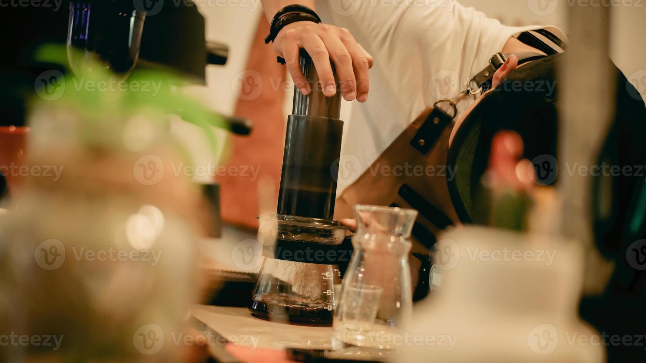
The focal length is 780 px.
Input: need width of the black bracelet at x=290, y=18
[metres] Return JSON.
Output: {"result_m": 0.067}
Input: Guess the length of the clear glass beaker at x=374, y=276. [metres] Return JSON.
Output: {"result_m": 0.121}
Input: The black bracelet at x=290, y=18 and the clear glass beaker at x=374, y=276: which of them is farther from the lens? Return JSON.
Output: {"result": "black bracelet"}
